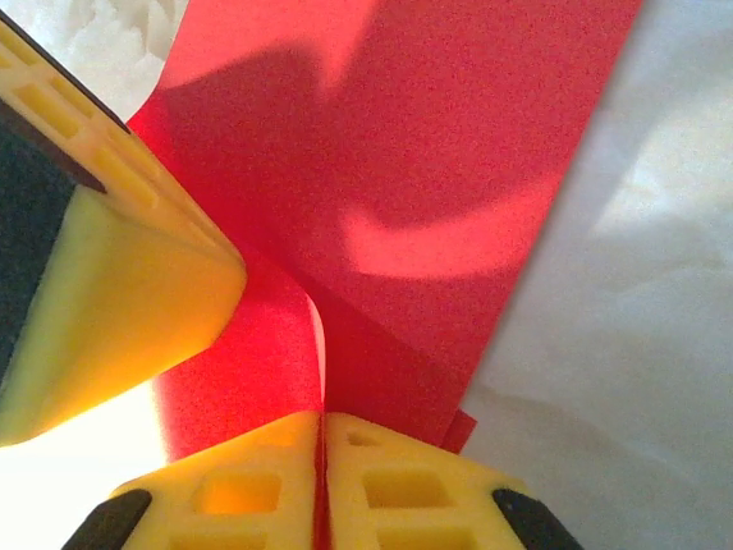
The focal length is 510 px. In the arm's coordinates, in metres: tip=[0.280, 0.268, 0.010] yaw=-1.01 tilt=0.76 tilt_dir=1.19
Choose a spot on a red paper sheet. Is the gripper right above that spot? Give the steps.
Red paper sheet: at (372, 102)
Where the gripper would land: (331, 437)
Offset right in the picture ≈ 0.011 m
Offset up in the picture ≈ 0.063 m
Picture right, in the arm's axes = (cos(yaw), sin(yaw)) = (cos(-1.01), sin(-1.01)) = (0.532, -0.847)
Picture up, in the arm's axes = (-sin(yaw), cos(yaw)) = (0.847, 0.532)
Move = offset right · picture right + offset up · picture up = 0.011 · (0.532, -0.847) + 0.063 · (0.847, 0.532) = (0.059, 0.024) m
Goal = tip + move = (0.280, 0.268) + (0.059, 0.024) = (0.339, 0.292) m
Distance to move = √(0.059² + 0.024²) = 0.064 m
Lined up (within 0.02 m)? 0.064 ≥ 0.02, so no
